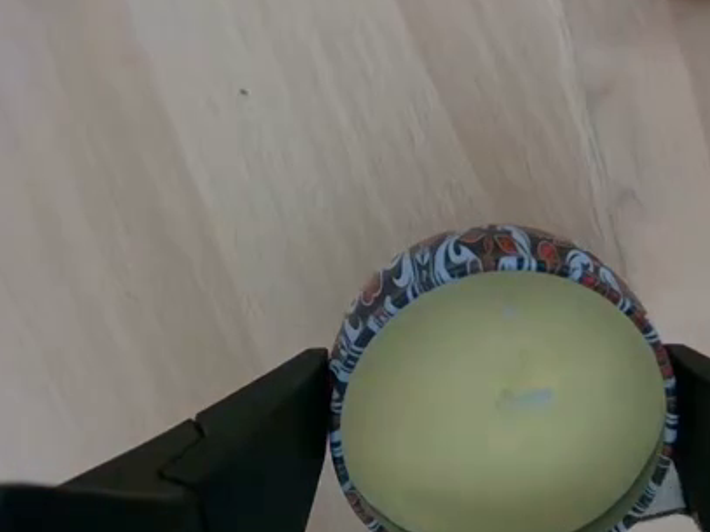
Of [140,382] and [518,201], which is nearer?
[518,201]

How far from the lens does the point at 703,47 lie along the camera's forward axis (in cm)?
23.2

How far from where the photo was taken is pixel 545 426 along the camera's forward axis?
8.8 centimetres

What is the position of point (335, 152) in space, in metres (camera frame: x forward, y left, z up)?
(0.125, 0.004, 0.025)

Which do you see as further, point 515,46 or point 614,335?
point 515,46

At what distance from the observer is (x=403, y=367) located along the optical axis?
89 millimetres

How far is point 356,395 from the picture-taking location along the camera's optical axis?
9.1cm

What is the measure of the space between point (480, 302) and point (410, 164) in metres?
0.047

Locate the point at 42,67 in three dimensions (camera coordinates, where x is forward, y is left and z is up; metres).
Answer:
(0.134, 0.067, 0.043)

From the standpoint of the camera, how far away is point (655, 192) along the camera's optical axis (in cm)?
24.8

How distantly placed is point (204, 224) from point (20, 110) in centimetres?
4.7

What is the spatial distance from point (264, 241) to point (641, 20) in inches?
8.15

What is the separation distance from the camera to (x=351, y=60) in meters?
0.120

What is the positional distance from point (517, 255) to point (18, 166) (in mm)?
117

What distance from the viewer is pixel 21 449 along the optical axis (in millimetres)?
155

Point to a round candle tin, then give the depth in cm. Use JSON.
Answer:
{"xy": [505, 400], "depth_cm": 8.8}

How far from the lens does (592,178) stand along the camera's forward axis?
0.116 m

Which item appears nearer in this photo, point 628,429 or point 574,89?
point 628,429
